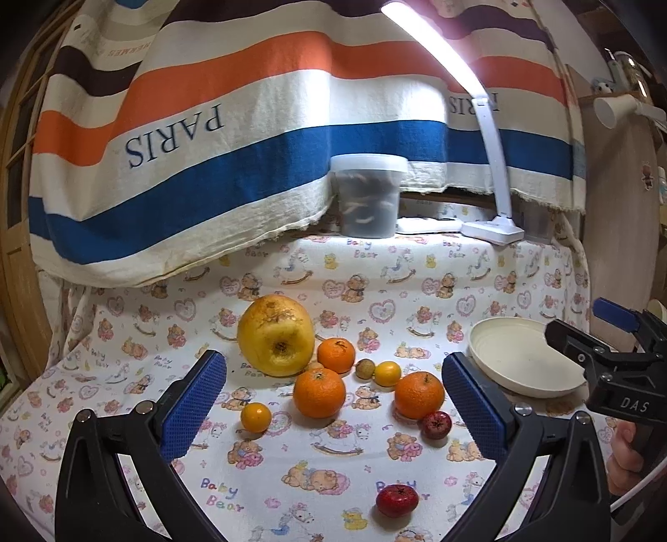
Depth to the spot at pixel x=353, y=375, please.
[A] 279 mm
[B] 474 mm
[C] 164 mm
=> A
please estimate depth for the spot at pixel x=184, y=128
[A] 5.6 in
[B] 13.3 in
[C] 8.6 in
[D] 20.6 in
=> C
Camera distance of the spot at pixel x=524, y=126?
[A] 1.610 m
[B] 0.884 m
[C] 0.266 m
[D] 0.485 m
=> C
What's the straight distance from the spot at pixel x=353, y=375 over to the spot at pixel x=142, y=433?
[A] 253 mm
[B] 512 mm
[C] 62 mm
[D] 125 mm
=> A
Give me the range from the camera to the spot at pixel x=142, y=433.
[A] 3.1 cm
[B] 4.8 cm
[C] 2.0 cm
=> B
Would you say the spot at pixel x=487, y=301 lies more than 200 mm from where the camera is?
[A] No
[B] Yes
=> B
